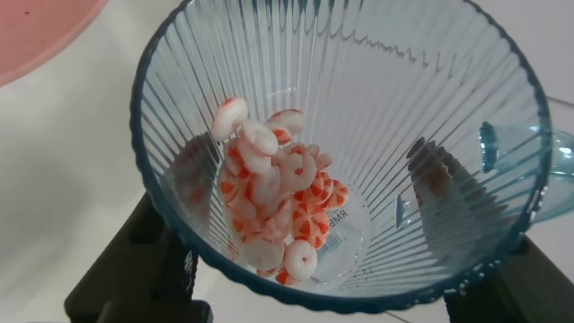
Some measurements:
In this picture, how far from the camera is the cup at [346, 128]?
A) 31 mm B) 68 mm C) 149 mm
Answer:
C
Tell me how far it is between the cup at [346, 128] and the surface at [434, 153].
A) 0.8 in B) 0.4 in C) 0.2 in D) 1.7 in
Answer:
D
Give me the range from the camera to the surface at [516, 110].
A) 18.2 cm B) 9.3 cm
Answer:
B
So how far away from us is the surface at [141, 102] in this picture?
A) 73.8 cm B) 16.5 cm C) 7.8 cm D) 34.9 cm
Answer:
C
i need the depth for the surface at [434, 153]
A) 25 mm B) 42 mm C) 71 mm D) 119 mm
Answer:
D
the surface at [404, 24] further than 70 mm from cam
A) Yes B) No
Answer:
A
